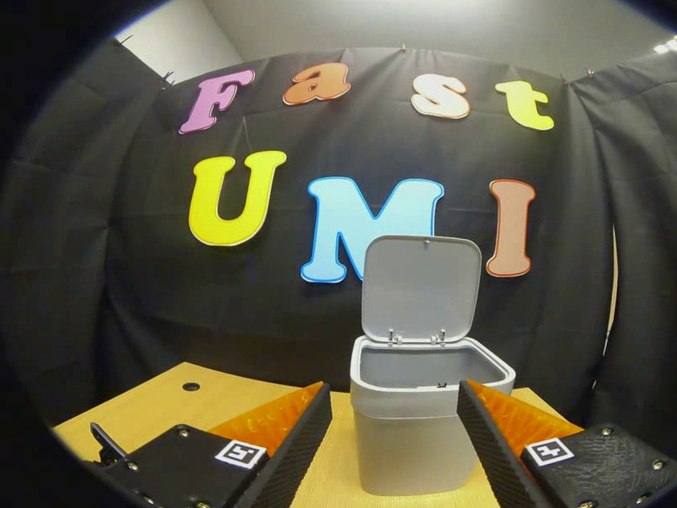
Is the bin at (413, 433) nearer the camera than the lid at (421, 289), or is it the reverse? The bin.
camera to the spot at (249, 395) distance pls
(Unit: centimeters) 61.5 cm.
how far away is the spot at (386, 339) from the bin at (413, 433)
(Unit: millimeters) 204 mm.
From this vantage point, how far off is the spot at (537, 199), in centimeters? 60.6 cm.
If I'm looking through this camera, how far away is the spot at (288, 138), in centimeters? 71.6 cm.
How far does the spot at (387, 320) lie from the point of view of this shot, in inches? 16.7 in.
